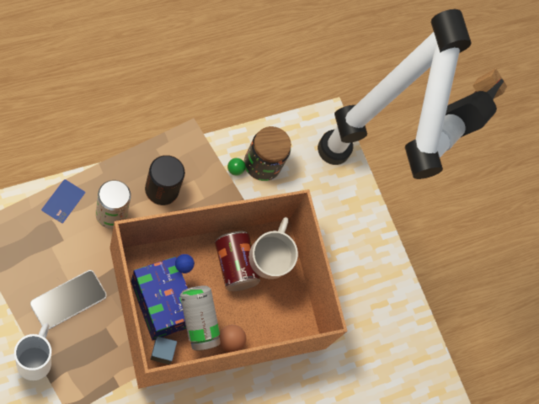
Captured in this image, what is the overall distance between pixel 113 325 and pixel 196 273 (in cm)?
20.5

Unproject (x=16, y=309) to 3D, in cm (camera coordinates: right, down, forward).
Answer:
(-50.7, 21.5, 198.8)

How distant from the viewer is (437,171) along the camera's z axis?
1878mm

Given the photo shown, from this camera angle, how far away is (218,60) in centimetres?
334.9

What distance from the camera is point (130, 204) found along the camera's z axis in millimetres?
2113

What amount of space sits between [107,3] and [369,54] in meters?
0.918

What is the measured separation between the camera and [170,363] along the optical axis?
1.992 m

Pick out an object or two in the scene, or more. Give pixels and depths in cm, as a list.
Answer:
- box (160, 297): 196.1 cm
- can (164, 179): 202.9 cm

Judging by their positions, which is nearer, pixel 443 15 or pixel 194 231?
pixel 443 15

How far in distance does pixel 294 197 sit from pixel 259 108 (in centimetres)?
132.7

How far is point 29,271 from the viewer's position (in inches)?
79.50

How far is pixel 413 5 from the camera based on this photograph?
11.767 ft

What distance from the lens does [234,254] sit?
204.1 cm

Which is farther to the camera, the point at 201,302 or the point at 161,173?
the point at 161,173

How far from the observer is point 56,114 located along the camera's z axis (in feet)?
10.383

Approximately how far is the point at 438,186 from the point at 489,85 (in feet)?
4.285

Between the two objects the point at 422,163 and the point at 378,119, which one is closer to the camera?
the point at 422,163

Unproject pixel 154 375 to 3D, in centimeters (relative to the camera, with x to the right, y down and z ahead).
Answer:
(-21.8, 32.9, 187.8)
